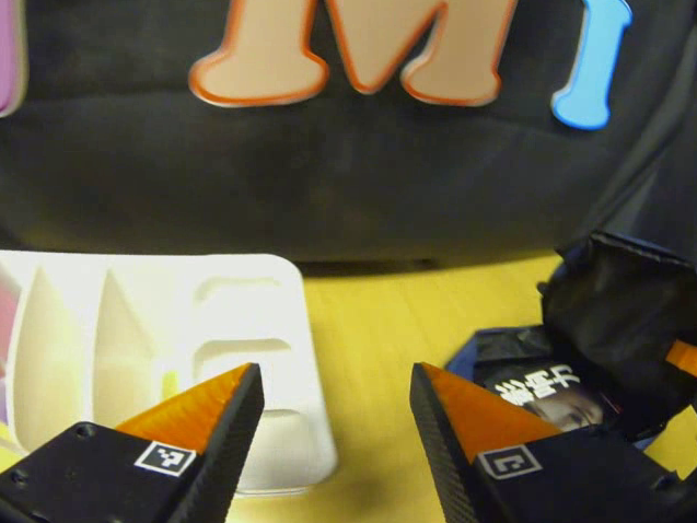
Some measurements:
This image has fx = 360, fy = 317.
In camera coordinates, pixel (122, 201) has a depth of 378 millimeters.
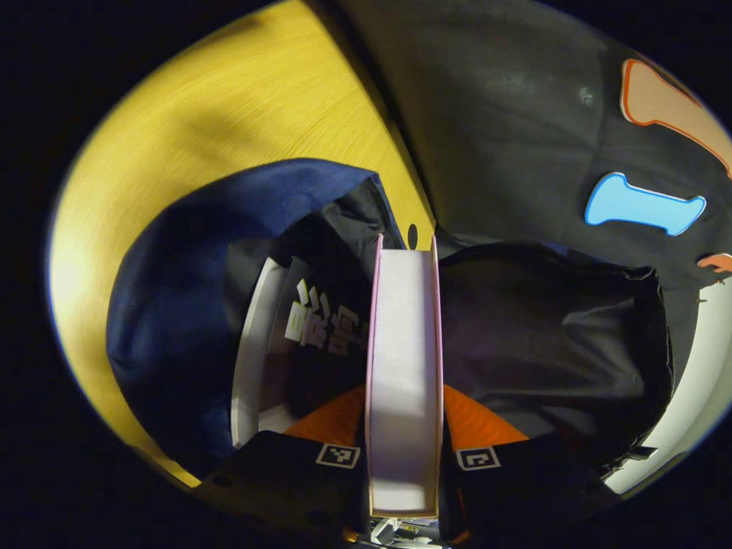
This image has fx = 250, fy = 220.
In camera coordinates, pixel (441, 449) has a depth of 74 millimeters.
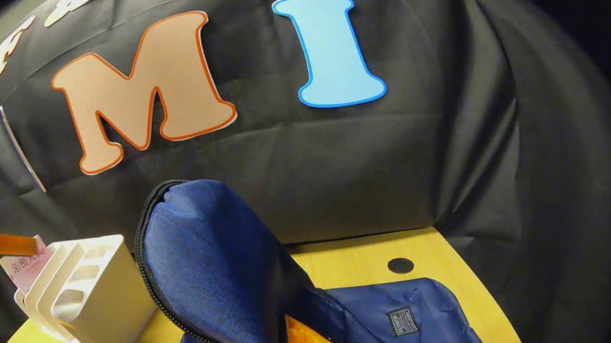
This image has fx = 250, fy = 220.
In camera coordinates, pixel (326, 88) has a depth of 420 millimeters.
